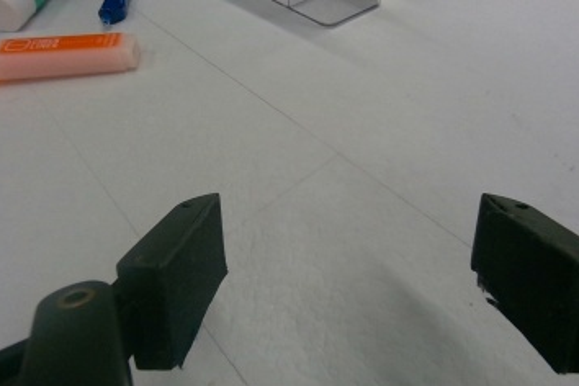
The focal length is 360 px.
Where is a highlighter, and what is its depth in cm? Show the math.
Position in the image: (92, 53)
Edges: (53, 36), (55, 75)
Apparent span = sqrt((55 - 53)^2 + (75 - 36)^2) = 39 px
True span: about 2.4 cm
Depth = focal length * true span / apparent span = 360 * 2.4 / 39 = 22.2 cm
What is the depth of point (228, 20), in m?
0.259
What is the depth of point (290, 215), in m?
0.153
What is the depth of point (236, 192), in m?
0.161
